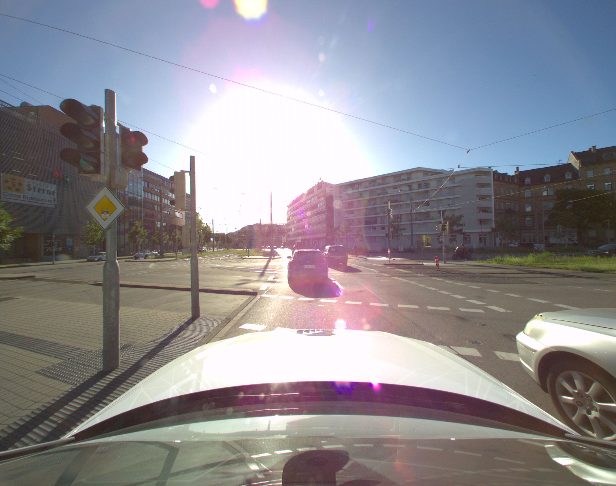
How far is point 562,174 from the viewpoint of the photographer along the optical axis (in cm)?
5700

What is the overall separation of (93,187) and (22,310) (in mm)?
56333

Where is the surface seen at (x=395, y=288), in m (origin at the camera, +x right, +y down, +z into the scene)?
(3.03, 1.69, 8.36)

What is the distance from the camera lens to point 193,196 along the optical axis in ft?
16.8

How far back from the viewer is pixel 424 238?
224 feet

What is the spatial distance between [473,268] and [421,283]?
773cm

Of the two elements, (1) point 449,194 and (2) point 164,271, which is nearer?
(2) point 164,271

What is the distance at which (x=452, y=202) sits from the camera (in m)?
56.7

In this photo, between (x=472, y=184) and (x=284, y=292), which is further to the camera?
(x=472, y=184)

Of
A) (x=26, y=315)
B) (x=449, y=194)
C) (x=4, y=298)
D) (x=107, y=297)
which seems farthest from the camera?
(x=449, y=194)

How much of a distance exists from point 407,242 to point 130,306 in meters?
65.0

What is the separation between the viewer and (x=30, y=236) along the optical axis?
37981mm

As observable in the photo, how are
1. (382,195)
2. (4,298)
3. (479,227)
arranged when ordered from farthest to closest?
(382,195), (479,227), (4,298)

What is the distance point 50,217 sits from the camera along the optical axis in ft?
130

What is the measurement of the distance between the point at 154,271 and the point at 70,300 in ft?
35.9

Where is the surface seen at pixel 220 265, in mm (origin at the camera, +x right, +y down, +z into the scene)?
(-8771, 2255, 22107)

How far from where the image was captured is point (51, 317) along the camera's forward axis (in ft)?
17.7

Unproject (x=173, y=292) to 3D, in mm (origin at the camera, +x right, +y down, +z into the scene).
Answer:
(-5111, 1827, 8478)

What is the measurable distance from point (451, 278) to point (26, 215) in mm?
57681

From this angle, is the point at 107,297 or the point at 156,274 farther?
the point at 156,274

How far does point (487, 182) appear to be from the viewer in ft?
175

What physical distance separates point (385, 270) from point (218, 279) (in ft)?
32.5

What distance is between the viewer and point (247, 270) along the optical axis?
53.8 ft
